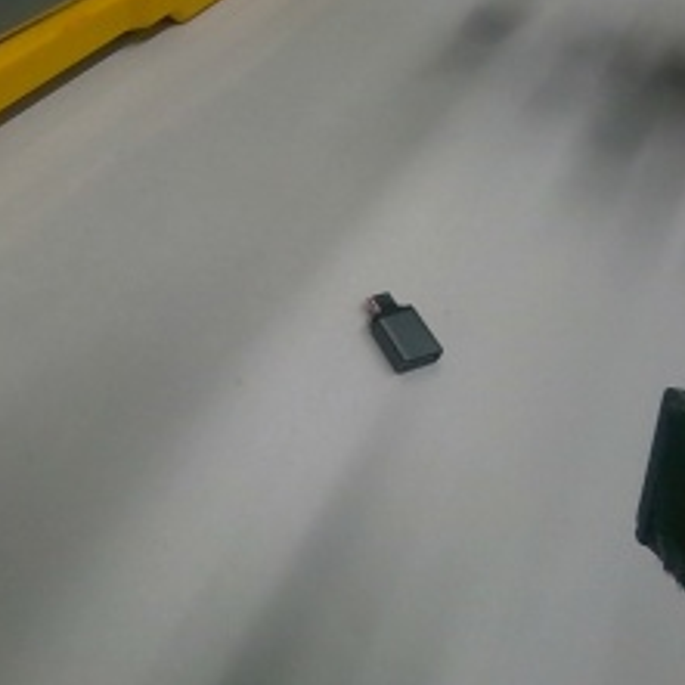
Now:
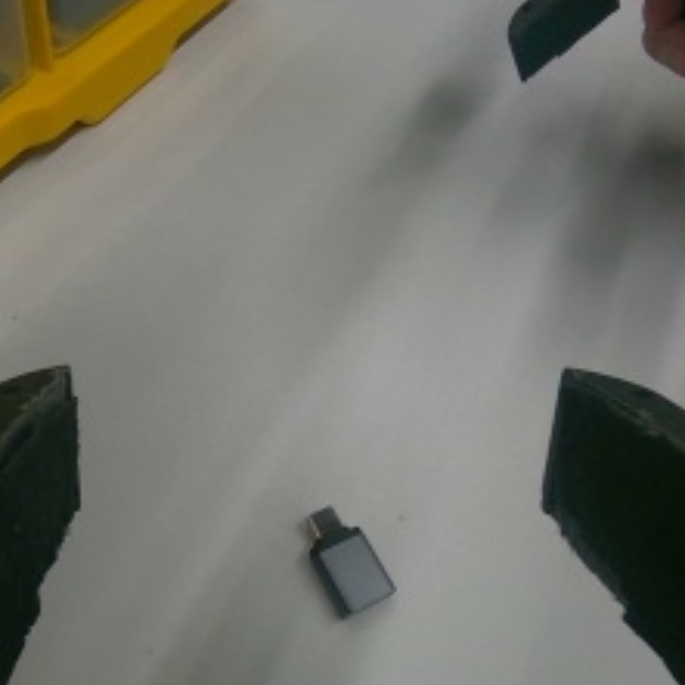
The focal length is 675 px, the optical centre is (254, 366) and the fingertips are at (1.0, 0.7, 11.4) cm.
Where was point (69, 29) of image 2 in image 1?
out of view
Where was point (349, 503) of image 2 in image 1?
[403, 290]
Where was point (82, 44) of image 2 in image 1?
out of view
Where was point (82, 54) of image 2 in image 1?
out of view
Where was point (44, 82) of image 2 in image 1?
out of view
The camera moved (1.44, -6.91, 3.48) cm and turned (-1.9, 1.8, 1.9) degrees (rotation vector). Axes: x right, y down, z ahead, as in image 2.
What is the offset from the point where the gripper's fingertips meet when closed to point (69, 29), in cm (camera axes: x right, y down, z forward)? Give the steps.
Same point in image 1: out of view, so can't triangulate
Estimated depth: about 23.4 cm
Right of the camera = (x - centre x) * depth / focal length = (69 - 254) * 23.4 / 675 = -6.4 cm
Down from the camera = (y - centre y) * depth / focal length = (29 - 366) * 23.4 / 675 = -11.7 cm
Offset = (right, down, depth) - fingertips = (-6.4, -11.7, 23.4) - (1.0, 0.7, 11.4) = (-7.4, -12.4, 12.0) cm
Would the fingertips close on that exact spot? no
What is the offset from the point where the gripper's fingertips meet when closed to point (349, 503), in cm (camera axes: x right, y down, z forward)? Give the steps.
Same point in image 1: (403, 290)
Lens distortion: small
Without the rotation = (403, 290) rotated by (1.9, -1.8, -1.9) degrees = (379, 263)
Disparity in y = 263 - 503 = -240 px
Pixels from centre = 263 - 366 = -103 px
Depth = (focal length * move down - pixels from centre * move ahead) / disparity = (675 * (-6.91) - (-103) * 3.48) / (-240) = (-4664.25 - (-358.44)) / (-240) = -4305.81 / (-240) = 17.9 cm
Right of the camera = (x - centre x) * depth / focal length = (349 - 254) * 17.9 / 675 = 2.5 cm
Down from the camera = (y - centre y) * depth / focal length = (503 - 366) * 17.9 / 675 = 3.6 cm
Offset = (right, down, depth) - fingertips = (2.5, 3.6, 17.9) - (1.0, 0.7, 11.4) = (1.5, 2.9, 6.5) cm
Would the fingertips close on that exact spot? no
